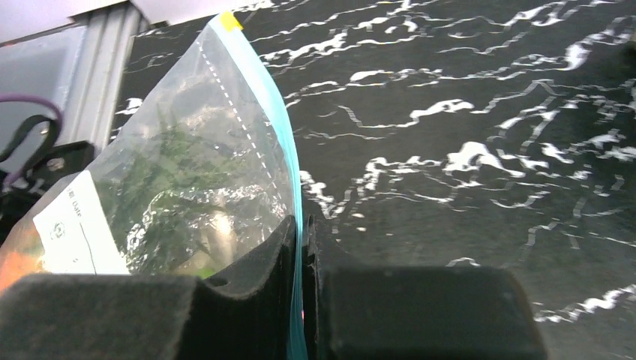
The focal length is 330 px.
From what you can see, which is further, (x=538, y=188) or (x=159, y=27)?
(x=159, y=27)

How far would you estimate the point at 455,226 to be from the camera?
0.817 feet

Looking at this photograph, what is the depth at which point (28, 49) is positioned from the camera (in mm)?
459

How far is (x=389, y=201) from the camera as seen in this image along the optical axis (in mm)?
267

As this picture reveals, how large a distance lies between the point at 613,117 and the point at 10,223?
50.1cm

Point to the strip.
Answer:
(289, 157)

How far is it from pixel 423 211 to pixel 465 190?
0.038 metres

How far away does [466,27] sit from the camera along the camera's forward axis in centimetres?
32.1

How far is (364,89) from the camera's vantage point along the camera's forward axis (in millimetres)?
315

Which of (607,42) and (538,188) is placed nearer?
(538,188)

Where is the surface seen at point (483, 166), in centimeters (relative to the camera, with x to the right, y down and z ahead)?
(13.4, -1.4, 26.3)

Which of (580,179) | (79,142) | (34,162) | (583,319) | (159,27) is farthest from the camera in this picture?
(159,27)

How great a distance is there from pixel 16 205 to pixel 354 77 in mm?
321

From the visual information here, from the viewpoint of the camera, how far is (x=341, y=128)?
0.303m

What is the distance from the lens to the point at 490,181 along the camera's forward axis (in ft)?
0.844

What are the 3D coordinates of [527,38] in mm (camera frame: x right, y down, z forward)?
(196, -136, 302)

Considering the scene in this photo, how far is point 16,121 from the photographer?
0.396m

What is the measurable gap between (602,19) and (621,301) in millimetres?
250
